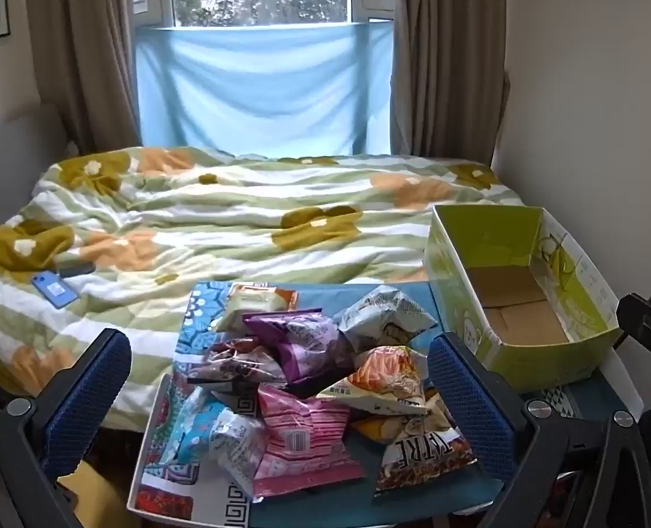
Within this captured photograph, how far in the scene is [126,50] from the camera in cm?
115.7

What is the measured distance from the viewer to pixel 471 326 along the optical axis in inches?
16.53

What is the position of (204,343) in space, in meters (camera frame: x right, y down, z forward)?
(-0.181, 0.124, 0.505)

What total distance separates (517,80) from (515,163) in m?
0.397

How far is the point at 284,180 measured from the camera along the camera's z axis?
1.266 m

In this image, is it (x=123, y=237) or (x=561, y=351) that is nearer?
(x=561, y=351)

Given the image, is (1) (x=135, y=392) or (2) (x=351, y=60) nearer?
(1) (x=135, y=392)

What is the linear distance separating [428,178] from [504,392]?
4.168 feet

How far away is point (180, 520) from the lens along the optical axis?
280 mm

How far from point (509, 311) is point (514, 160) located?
3.891ft

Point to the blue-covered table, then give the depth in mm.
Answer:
(327,511), 322 mm

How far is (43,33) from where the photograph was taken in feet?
3.093

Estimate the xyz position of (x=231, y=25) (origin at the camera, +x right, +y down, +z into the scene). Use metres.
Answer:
(-0.411, -1.114, 1.335)

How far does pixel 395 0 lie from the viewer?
1217 mm

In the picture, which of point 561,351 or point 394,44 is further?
point 394,44

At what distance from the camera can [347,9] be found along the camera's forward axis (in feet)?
4.488

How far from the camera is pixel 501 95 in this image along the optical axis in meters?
1.427

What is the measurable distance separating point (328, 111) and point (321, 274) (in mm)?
957
